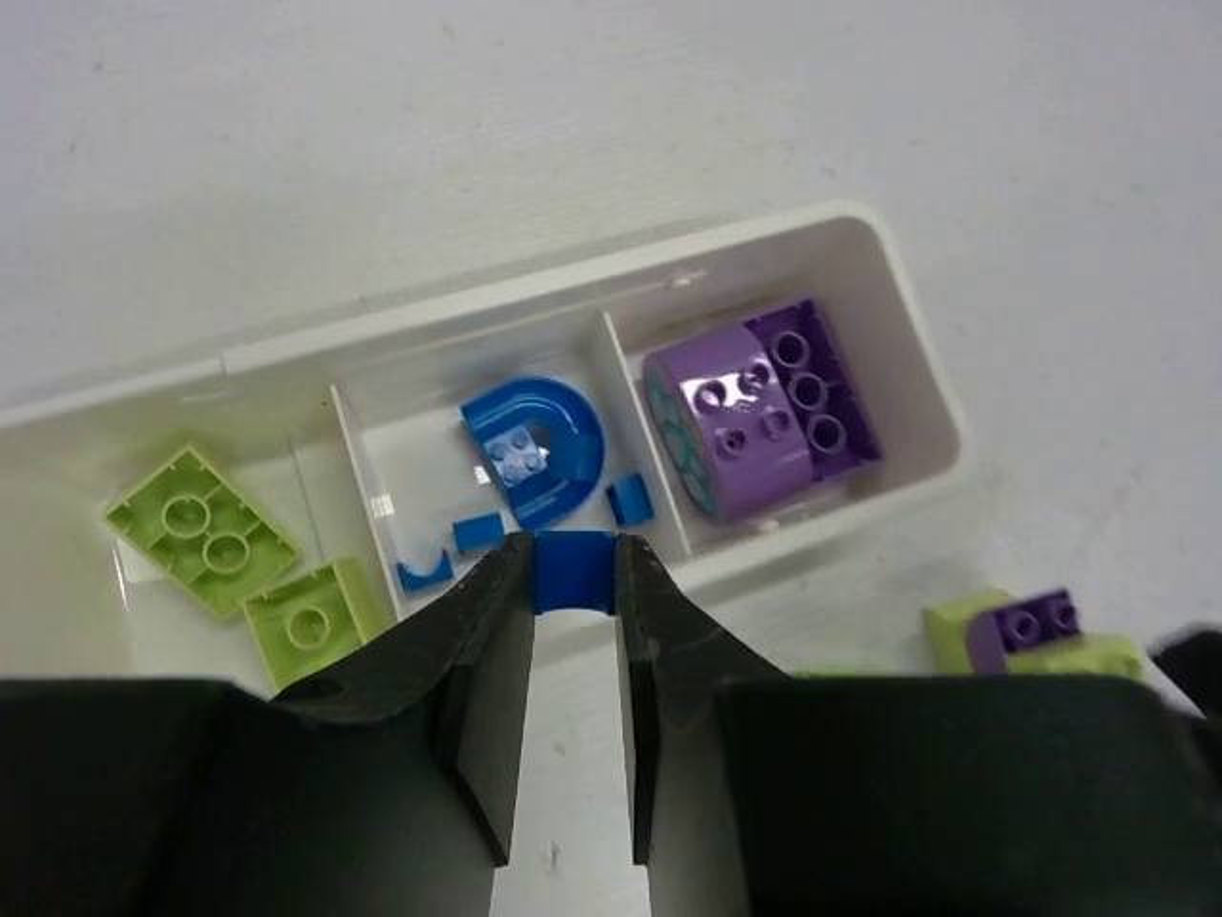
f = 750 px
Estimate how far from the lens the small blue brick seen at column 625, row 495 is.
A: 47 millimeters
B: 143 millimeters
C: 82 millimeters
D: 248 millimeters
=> D
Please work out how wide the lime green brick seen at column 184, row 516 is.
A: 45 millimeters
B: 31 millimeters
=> B
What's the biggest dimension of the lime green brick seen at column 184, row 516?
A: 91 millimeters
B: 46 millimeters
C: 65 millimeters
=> B
